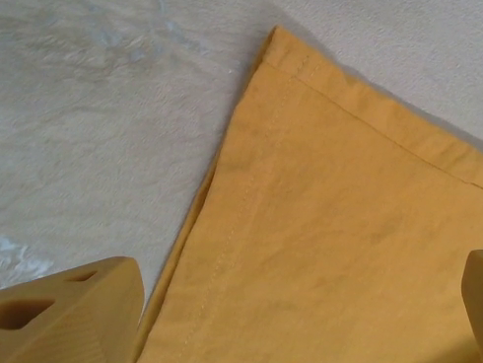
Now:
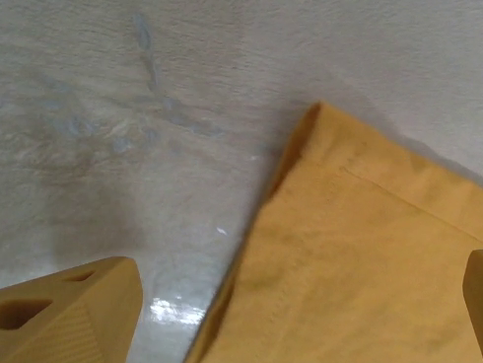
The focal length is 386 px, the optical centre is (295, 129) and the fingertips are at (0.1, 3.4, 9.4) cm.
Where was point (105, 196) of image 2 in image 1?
[124, 93]
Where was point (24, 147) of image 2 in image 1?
[69, 51]
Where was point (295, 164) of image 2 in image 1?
[258, 67]
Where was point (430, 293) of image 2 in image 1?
[369, 191]
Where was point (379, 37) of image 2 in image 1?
out of view
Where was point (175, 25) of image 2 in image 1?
out of view
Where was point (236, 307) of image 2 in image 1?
[217, 182]
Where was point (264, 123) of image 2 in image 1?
[238, 46]
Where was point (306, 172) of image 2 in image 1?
[266, 73]
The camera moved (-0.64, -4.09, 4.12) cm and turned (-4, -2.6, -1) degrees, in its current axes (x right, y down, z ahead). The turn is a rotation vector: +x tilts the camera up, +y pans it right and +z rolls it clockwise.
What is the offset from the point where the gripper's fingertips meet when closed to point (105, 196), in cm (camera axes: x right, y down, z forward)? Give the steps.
Same point in image 1: (124, 93)
Lens distortion: small
Corrected for the turn = (124, 93) rotated by (4, 2.6, 1) degrees = (144, 64)
Disparity in y = 64 − 196 = -132 px
Pixels from centre = 64 − 129 = -65 px
Depth = (focal length × move down − pixels from centre × move ahead) / disparity = (386 × (-4.09) − (-65) × 4.12) / (-132) = (-1578.74 − (-267.8)) / (-132) = -1310.94 / (-132) = 9.9 cm
Right of the camera = (x − centre x) × depth / focal length = (105 − 295) × 9.9 / 386 = -4.9 cm
Down from the camera = (y − centre y) × depth / focal length = (196 − 129) × 9.9 / 386 = 1.7 cm
From the fingertips = (right, down, depth) − fingertips = (-4.9, 1.7, 9.9) − (0.1, 3.4, 9.4) = (-5.0, -1.7, 0.5) cm
Between the fingers? no
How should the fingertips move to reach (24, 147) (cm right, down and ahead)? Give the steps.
Same point in image 1: (69, 51)
Lens distortion: small
Corrected for the turn = (69, 51) rotated by (4, 2.6, 1) degrees = (90, 21)
Disparity in y = 21 − 147 = -126 px
Pixels from centre = 21 − 129 = -108 px
Depth = (focal length × move down − pixels from centre × move ahead) / disparity = (386 × (-4.09) − (-108) × 4.12) / (-126) = (-1578.74 − (-444.96)) / (-126) = -1133.78 / (-126) = 9.0 cm
Right of the camera = (x − centre x) × depth / focal length = (24 − 295) × 9.0 / 386 = -6.3 cm
Down from the camera = (y − centre y) × depth / focal length = (147 − 129) × 9.0 / 386 = 0.4 cm
From the fingertips = (right, down, depth) − fingertips = (-6.3, 0.4, 9.0) − (0.1, 3.4, 9.4) = (-6.4, -3.0, -0.4) cm
Between the fingers? no
